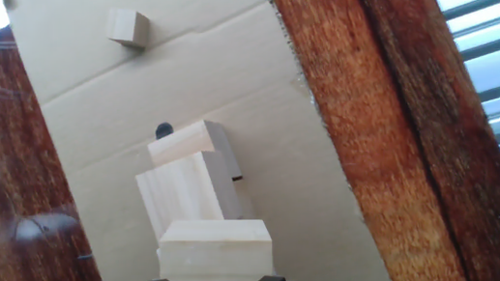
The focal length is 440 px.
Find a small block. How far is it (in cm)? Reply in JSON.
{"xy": [129, 23], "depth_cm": 43.8}
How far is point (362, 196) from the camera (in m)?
0.421
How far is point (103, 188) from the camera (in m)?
0.490
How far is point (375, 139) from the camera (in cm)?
41.6
